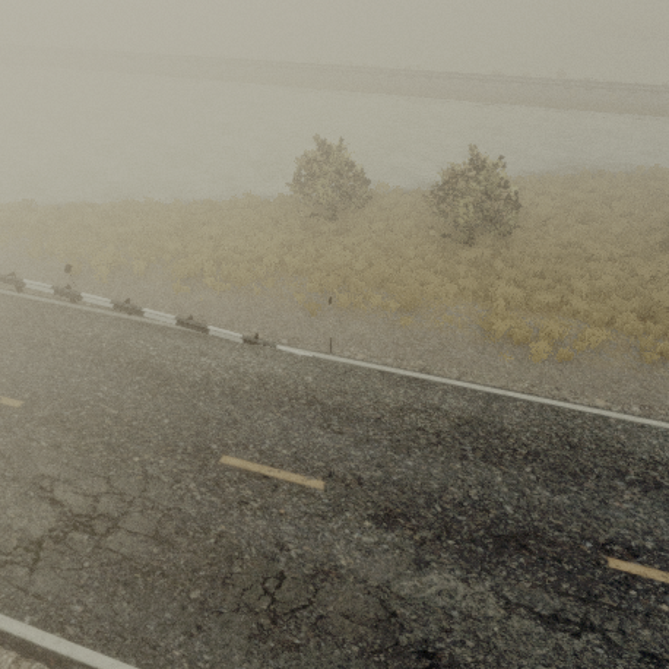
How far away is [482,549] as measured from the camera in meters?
8.49

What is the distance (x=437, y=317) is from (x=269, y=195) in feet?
36.3

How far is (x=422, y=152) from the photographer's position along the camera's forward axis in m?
25.1

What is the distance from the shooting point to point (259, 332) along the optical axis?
1337 cm

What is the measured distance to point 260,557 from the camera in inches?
334

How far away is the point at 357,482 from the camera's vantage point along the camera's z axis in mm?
9498

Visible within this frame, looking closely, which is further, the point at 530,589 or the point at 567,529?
the point at 567,529

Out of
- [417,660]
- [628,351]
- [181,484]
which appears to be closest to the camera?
[417,660]

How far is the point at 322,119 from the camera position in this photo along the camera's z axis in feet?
99.2

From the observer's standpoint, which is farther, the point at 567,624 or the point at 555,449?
the point at 555,449

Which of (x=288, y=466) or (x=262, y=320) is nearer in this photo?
(x=288, y=466)

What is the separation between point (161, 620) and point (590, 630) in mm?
6781

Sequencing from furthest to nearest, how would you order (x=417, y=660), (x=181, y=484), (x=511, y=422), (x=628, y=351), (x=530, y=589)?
(x=628, y=351)
(x=511, y=422)
(x=181, y=484)
(x=530, y=589)
(x=417, y=660)

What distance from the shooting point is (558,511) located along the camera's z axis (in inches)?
354

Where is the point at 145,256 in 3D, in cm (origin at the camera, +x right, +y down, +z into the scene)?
(-651, -275, 1599)

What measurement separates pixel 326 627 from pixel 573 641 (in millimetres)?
3801

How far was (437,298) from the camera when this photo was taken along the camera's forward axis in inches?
575
